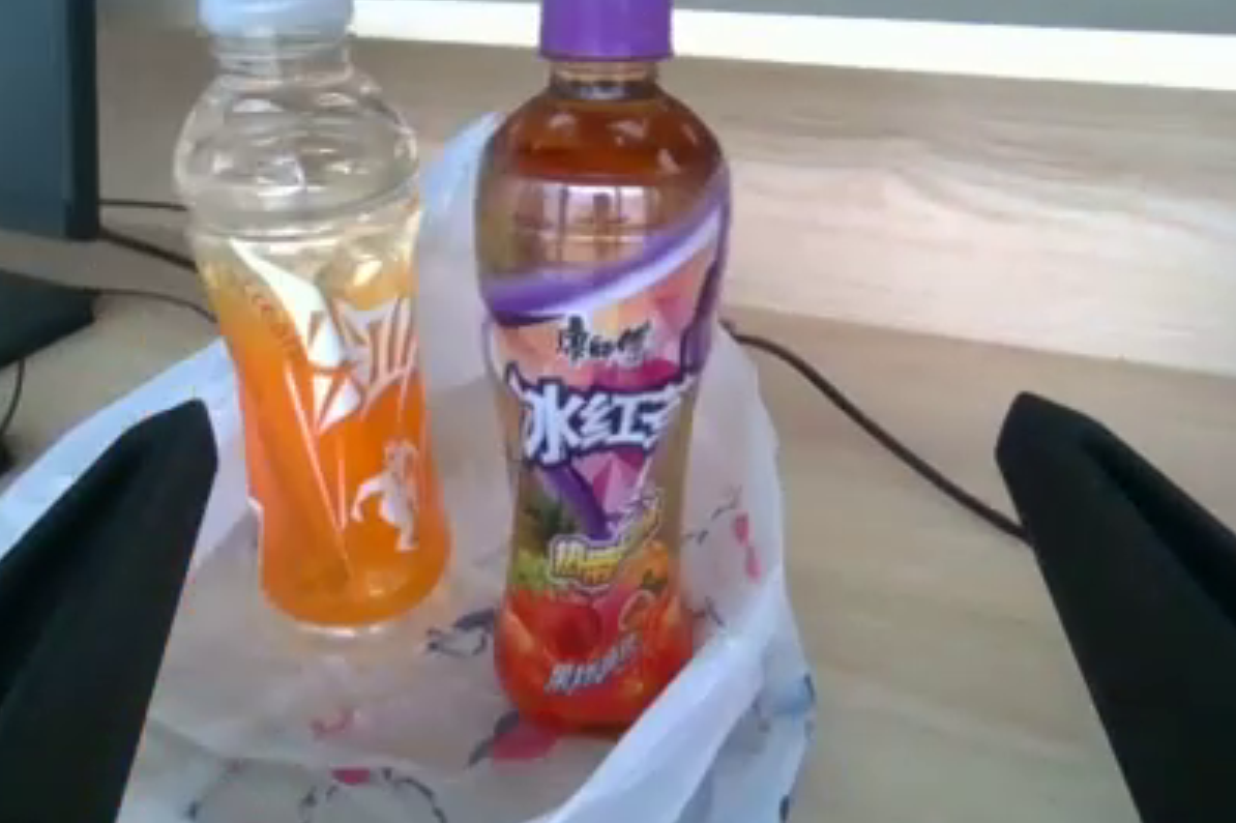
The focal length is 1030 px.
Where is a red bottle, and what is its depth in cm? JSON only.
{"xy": [600, 380], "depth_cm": 24.8}
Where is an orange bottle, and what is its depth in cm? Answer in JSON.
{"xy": [312, 349], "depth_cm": 28.6}
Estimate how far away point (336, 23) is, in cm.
25.8
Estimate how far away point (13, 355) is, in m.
0.536
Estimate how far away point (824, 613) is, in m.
0.369
